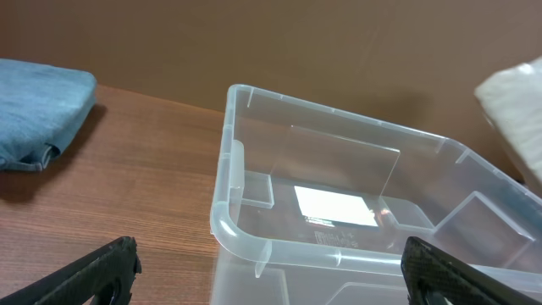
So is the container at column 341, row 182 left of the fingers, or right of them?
Confirmed: right.
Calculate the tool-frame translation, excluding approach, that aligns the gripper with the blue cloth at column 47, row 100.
Shift 30.4 centimetres to the left and 2.5 centimetres down.
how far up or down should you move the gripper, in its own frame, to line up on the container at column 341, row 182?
For the arm to point straight at the container at column 341, row 182, its up/down shift in the tool frame is 17.5 centimetres down.
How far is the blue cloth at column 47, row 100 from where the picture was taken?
Depth: 36.7 centimetres.
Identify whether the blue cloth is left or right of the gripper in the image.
Left, no doubt.
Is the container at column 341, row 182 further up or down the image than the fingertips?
The container at column 341, row 182 is further up in the image.
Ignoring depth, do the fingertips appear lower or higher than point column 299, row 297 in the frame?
In the frame, the fingertips appear higher than point column 299, row 297.
